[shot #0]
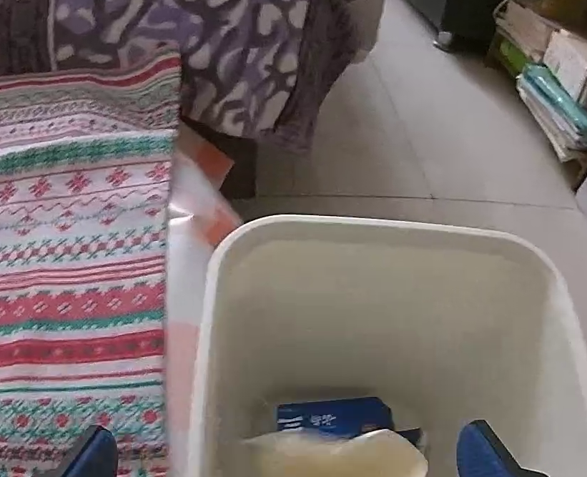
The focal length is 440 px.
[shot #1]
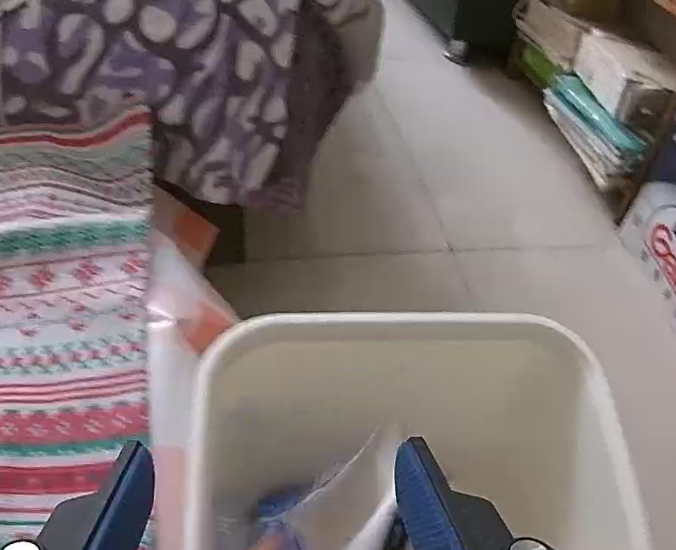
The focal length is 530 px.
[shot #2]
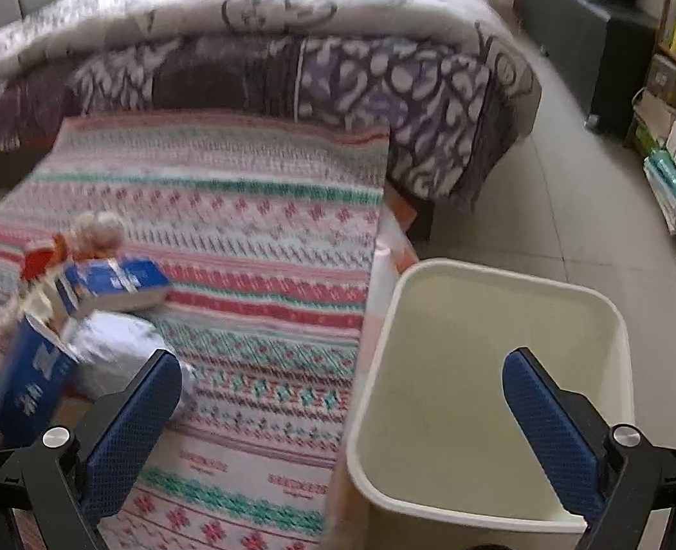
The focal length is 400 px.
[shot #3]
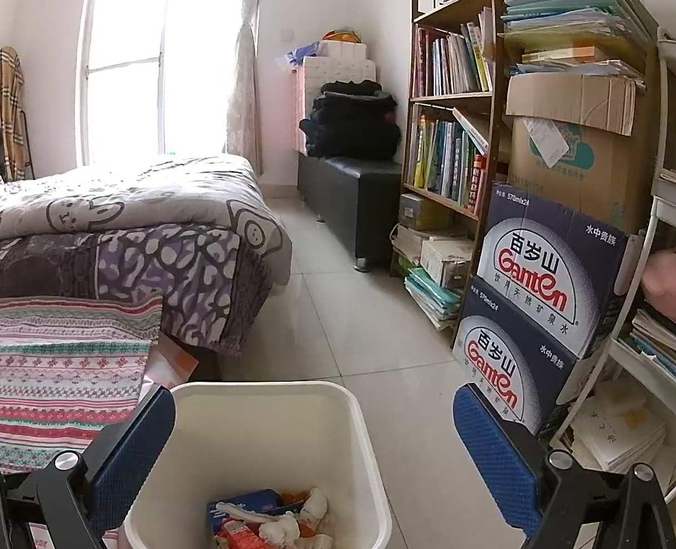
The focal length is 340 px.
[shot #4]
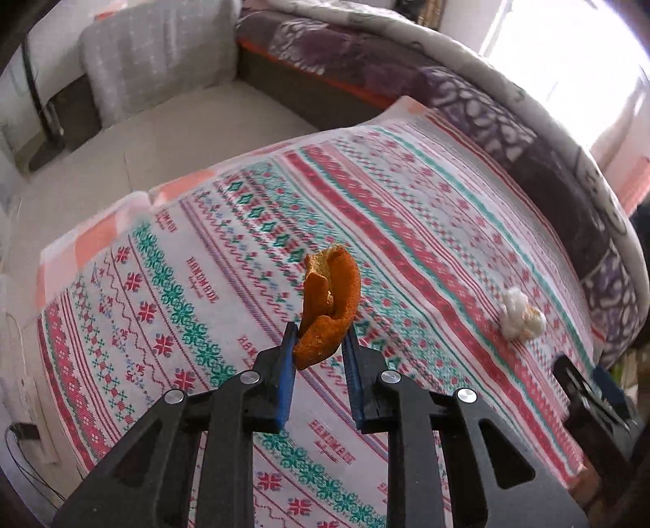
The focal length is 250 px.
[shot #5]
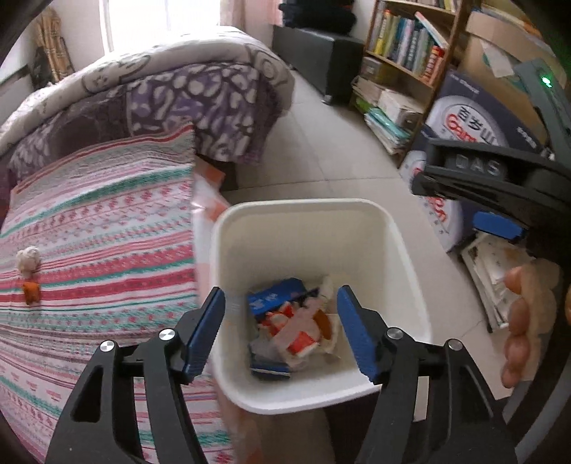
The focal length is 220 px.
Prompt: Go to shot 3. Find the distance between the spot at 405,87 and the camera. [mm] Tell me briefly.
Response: Around 1605 mm.

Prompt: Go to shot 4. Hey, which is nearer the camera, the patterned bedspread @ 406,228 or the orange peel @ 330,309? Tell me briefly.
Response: The nearer one is the orange peel.

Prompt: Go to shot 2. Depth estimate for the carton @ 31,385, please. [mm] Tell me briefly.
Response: It's 204 mm away.

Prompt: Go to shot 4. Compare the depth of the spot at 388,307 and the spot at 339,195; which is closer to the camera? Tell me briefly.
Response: The spot at 388,307 is the nearer one.

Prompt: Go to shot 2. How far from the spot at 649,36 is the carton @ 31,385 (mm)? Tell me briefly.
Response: Best guess: 1368 mm.

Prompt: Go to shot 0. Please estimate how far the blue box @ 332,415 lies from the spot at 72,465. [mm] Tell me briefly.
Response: The distance is about 349 mm.

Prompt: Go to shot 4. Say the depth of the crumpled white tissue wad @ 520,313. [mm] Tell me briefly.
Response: The camera is 170 mm from the crumpled white tissue wad @ 520,313.

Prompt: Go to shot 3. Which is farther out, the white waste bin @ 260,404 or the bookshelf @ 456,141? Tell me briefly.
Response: It's the bookshelf.

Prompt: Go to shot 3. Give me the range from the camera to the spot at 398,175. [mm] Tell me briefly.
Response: About 1200 mm from the camera.

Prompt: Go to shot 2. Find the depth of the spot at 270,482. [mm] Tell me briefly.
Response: About 243 mm.

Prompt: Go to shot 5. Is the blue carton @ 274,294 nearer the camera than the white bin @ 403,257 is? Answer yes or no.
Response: No.

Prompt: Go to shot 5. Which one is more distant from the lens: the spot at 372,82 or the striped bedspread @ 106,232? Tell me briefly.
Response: The spot at 372,82 is deeper.

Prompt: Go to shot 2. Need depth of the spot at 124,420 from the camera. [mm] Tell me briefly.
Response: The spot at 124,420 sits about 77 mm away.

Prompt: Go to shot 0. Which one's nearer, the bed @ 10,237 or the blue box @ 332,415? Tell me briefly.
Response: The bed is closer to the camera.

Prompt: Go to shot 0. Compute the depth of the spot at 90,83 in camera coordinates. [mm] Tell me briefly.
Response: Close to 386 mm.

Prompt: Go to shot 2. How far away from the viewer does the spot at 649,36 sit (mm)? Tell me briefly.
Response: 681 mm.

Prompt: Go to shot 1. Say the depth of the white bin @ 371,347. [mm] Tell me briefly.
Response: The white bin @ 371,347 sits about 285 mm away.

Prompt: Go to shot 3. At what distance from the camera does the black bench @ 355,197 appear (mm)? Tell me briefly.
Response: The black bench @ 355,197 sits about 1233 mm away.

